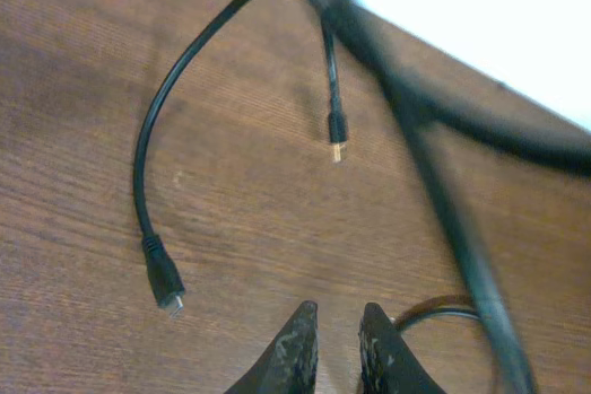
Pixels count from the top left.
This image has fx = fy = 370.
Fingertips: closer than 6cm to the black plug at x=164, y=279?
No.
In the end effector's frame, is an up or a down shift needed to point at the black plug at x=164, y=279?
Down.
